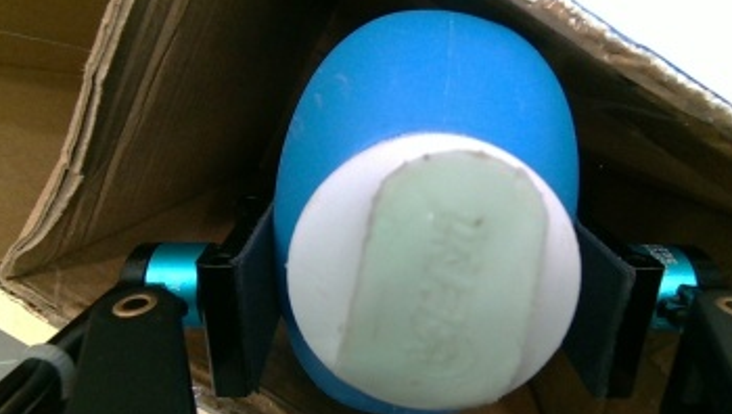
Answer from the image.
How far is it from the spot at (484, 195) over to the spot at (425, 369), in centimeters? Digits only. Answer: 2.8
How far is the spot at (53, 105) from me, looking through this camera, in centimeters? Digits only. Answer: 17.0
I want to know how far the spot at (249, 247) is from the camera. Measure in centimeters. Digits only. Answer: 7.9
which one closer to camera, the spot at (454, 185) or the spot at (549, 402)? Answer: spot at (454, 185)
I'd like to know the distance between the spot at (718, 295) and the spot at (549, 402). Measure in centimeters. Digits only. Answer: 11.3
Report the depth value at the spot at (484, 195). Measure in centimeters. Digits only. Answer: 6.0
How far does the spot at (53, 105) sit from the spot at (249, 247), in centimeters? Digits only. Answer: 14.0
Give me the depth of the spot at (718, 295). Measure in centimeters. Digits only. Answer: 7.0
